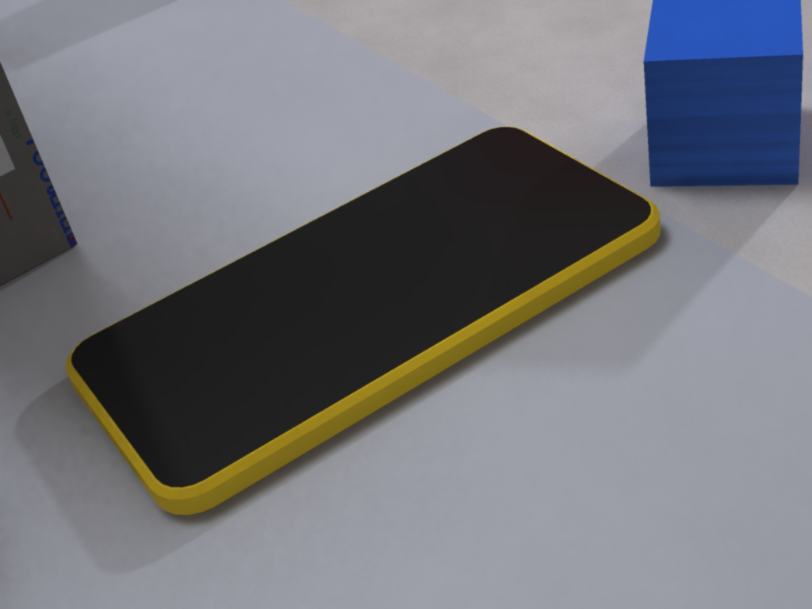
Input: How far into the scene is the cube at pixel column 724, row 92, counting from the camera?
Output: ~12.0 inches
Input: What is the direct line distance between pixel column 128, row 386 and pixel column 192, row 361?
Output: ~0.6 inches
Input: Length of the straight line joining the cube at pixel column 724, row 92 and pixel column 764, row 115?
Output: ~0.5 inches
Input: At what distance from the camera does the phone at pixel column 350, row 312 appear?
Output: ~11.5 inches
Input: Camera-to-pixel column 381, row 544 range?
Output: ~9.7 inches
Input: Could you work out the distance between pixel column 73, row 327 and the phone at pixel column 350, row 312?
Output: ~3.2 inches
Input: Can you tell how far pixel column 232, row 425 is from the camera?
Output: ~10.6 inches
